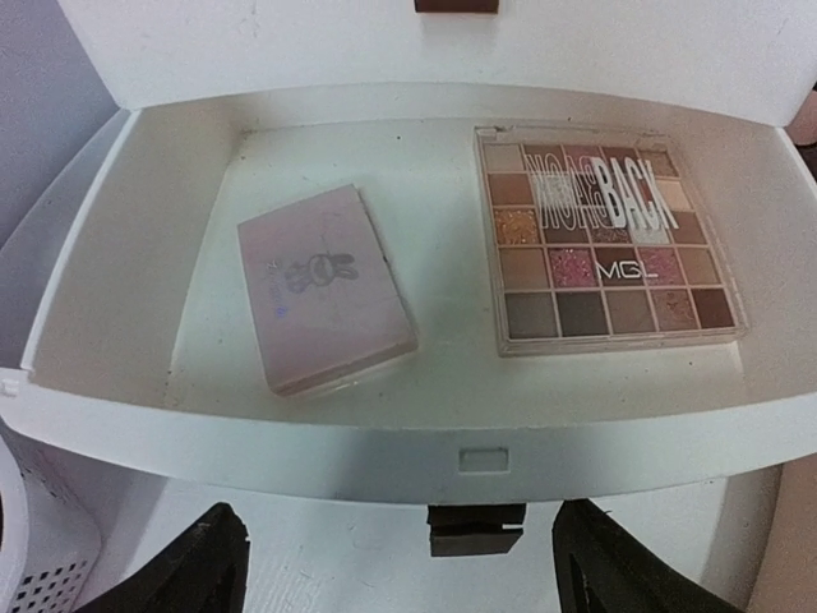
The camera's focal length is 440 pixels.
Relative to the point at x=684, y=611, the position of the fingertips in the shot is higher.
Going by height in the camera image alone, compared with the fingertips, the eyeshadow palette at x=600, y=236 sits higher.
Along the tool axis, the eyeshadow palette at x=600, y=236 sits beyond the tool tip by 8.9 cm.
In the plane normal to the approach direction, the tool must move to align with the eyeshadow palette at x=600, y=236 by 7.7 cm to the right and 4.4 cm up.
